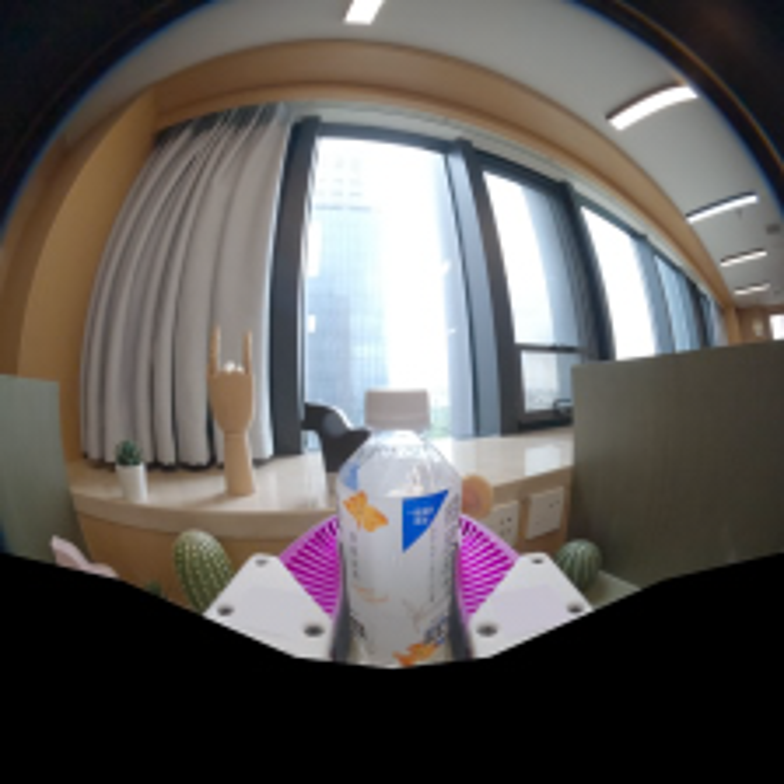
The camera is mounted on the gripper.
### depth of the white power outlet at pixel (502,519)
The camera is 45.7 cm from the white power outlet at pixel (502,519).

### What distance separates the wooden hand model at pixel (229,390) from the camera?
Estimated at 45.1 cm.

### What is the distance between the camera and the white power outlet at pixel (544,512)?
Roughly 48.3 cm.

